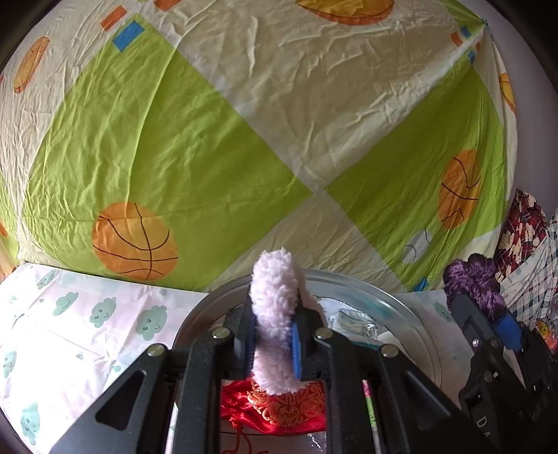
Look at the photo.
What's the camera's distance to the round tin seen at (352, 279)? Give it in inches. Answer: Estimated at 11.1in.
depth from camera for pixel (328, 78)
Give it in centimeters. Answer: Approximately 18.4cm.
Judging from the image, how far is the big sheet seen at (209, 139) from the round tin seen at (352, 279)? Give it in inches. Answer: About 10.0in.
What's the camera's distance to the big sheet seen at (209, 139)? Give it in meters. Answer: Maybe 0.201m.
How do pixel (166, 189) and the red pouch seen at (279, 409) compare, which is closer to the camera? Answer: Going with the red pouch seen at (279, 409).
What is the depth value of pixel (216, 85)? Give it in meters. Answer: Pixel (216, 85) sits about 0.175m away.
